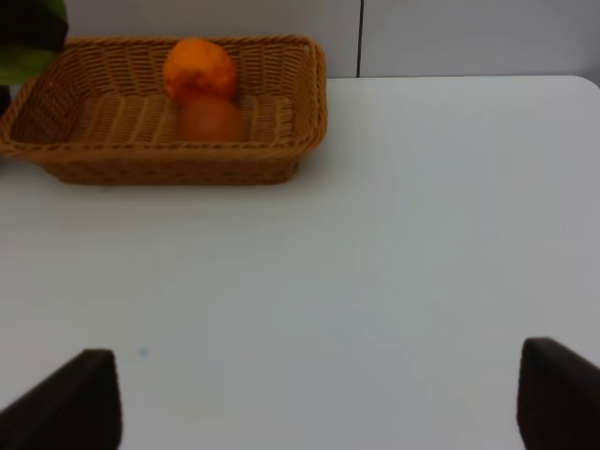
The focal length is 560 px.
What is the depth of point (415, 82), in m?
0.670
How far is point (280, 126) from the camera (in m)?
0.602
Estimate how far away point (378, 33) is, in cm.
64.0
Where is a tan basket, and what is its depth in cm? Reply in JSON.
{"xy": [95, 119], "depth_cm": 62.0}
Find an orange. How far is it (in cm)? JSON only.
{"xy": [199, 67], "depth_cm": 55.9}
